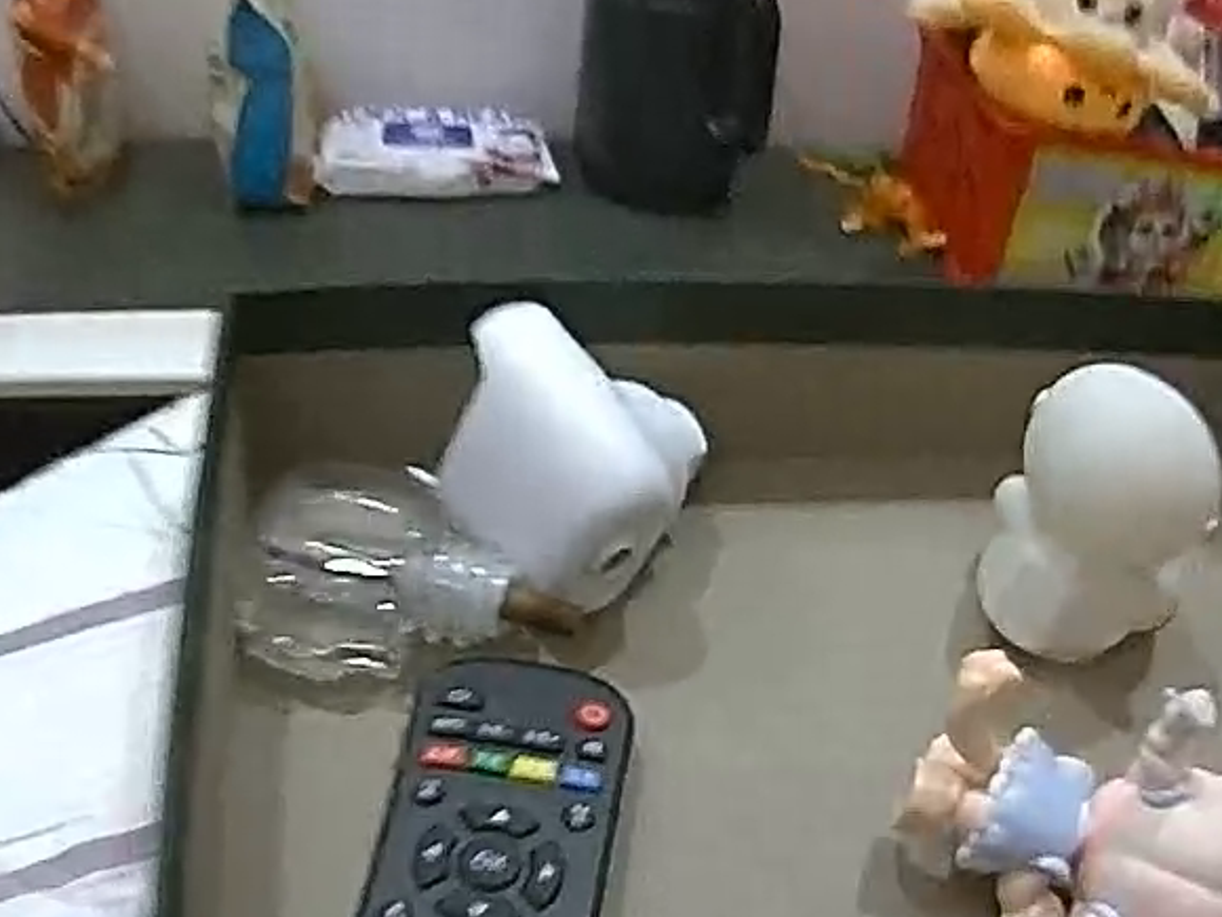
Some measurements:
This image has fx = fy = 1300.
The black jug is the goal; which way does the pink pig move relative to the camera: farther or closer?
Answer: farther
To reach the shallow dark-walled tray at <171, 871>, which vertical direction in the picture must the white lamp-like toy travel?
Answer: down
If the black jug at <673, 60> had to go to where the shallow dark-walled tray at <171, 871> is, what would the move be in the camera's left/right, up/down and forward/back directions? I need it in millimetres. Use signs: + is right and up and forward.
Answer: (-231, -433, -718)
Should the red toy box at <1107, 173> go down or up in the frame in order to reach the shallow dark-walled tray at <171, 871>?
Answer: down
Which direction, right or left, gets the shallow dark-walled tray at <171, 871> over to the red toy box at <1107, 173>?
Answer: right
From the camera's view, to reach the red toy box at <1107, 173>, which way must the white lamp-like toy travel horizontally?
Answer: right
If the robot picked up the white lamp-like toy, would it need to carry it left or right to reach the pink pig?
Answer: right
